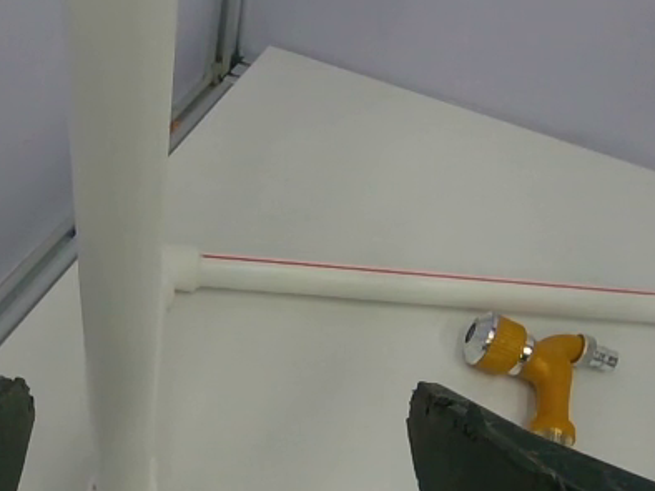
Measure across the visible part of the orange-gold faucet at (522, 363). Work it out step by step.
Physical size ≈ 7.2 cm
Edges: (468, 333), (570, 389)
Size in pixels = √((570 - 468)² + (389 - 333)²) = 116 px
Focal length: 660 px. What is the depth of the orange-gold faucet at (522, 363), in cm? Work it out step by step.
Depth = focal length · physical size / size in pixels = 660 · 7.2 / 116 = 41.0 cm
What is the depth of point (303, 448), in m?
0.391
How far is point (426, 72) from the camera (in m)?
0.666
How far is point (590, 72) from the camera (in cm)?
60.4
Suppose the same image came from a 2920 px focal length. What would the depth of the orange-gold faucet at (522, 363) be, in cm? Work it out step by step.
Depth = focal length · physical size / size in pixels = 2920 · 7.2 / 116 = 181.2 cm
